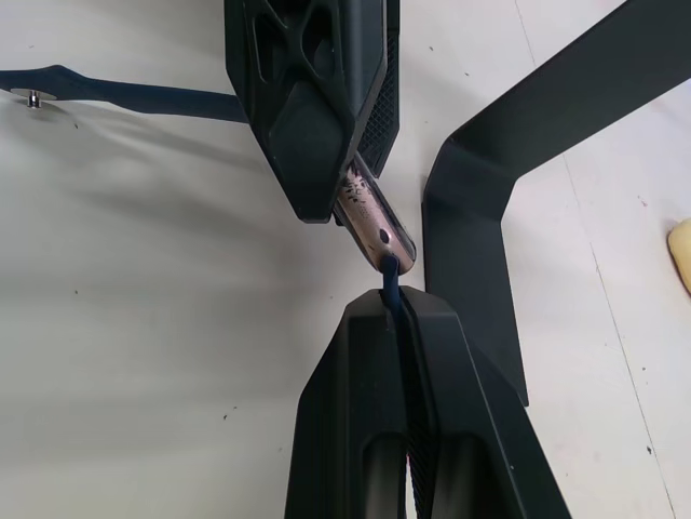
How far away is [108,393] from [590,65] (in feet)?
0.653

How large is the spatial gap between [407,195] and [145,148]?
119 mm

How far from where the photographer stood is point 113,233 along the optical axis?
130 millimetres

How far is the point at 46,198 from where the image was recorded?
12.4cm

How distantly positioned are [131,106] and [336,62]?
106mm

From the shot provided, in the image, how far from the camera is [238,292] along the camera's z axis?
143 millimetres

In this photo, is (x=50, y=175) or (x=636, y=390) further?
(x=636, y=390)

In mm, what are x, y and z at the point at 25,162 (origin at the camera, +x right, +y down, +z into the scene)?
(-94, -28, 124)

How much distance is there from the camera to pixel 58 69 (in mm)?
138

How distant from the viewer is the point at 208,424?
0.124m

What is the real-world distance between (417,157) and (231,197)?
11.1 cm

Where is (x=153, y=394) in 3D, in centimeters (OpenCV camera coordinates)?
(-5.4, 3.8, 11.9)

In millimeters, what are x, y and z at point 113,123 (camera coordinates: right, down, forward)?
(-77, -45, 142)

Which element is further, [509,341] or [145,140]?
[509,341]

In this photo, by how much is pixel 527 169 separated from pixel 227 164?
0.156 meters

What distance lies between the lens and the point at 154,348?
0.406 feet

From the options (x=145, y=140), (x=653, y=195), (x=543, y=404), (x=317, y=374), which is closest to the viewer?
(x=317, y=374)

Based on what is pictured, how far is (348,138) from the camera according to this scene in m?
0.076

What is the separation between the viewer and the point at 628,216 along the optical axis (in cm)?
33.7

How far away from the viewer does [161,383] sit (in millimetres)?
121

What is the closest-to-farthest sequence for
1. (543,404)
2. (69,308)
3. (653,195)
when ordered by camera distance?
(69,308) < (543,404) < (653,195)

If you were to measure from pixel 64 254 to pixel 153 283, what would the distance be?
0.025 metres

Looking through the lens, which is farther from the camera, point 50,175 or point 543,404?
point 543,404
